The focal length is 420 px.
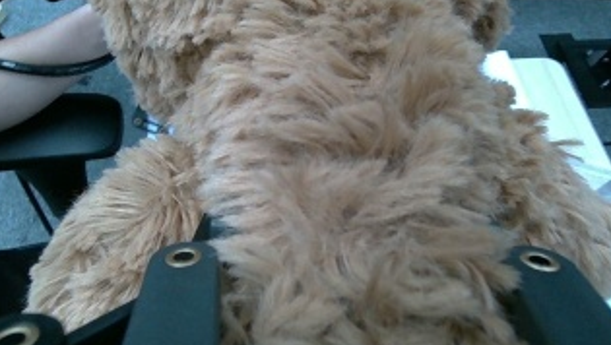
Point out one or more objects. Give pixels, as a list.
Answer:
- fur (350, 165)

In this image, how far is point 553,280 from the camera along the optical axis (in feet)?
0.223

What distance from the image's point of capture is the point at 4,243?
110.4 centimetres

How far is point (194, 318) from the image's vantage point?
58 mm

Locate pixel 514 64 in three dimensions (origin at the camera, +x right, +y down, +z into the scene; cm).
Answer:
(31.1, -16.1, 62.6)

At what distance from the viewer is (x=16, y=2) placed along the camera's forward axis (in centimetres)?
147.0

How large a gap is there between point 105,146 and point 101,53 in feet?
0.342

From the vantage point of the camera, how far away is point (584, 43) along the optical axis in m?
1.538

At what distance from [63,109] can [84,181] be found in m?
0.130

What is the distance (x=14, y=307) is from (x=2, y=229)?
858 mm

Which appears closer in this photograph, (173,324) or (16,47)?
(173,324)

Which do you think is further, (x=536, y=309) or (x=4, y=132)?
(x=4, y=132)

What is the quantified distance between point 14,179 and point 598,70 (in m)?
1.916

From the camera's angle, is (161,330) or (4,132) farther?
(4,132)

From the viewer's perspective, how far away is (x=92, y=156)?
18.66 inches

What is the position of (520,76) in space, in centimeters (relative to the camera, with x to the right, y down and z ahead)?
(31.5, -14.1, 61.8)

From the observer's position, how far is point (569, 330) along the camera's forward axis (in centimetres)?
5.9

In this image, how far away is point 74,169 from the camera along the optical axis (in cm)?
53.6
